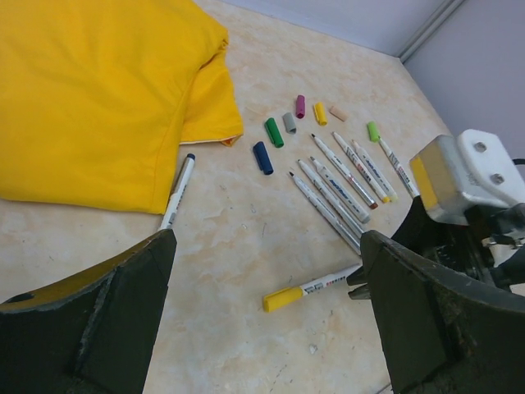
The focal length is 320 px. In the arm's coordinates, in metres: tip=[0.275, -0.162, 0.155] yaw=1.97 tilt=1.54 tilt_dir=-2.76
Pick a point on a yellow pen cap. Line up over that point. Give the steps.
Yellow pen cap: pixel (320, 112)
Where the gripper would land: (186, 322)
Offset right in the picture ≈ 0.147 m
Offset up in the picture ≈ 0.327 m
Picture right, in the arm's axes = (cos(yaw), sin(yaw)) = (cos(1.97), sin(1.97)) = (-0.389, 0.921)
Picture up, in the arm's axes = (-sin(yaw), cos(yaw)) = (-0.921, -0.389)
Move = offset right × picture right + offset up × picture up = 0.147 × (-0.389, 0.921) + 0.327 × (-0.921, -0.389) = (-0.358, 0.008) m
Target = tip + move = (0.275, -0.162) + (-0.358, 0.008) = (-0.083, -0.154) m
Length of the move = √((-0.358)² + 0.008²) = 0.358 m
Lined up before moving (within 0.02 m)? 0.358 ≥ 0.02, so no
